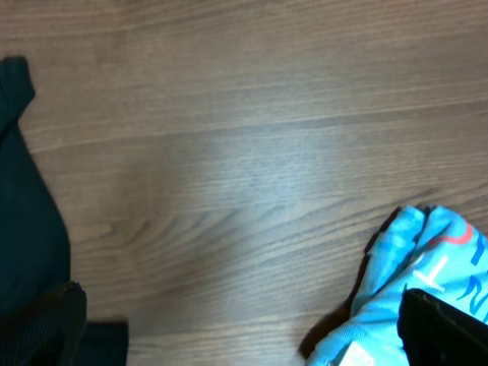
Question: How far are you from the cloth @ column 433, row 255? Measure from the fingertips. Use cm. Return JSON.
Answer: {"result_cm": 30.5}

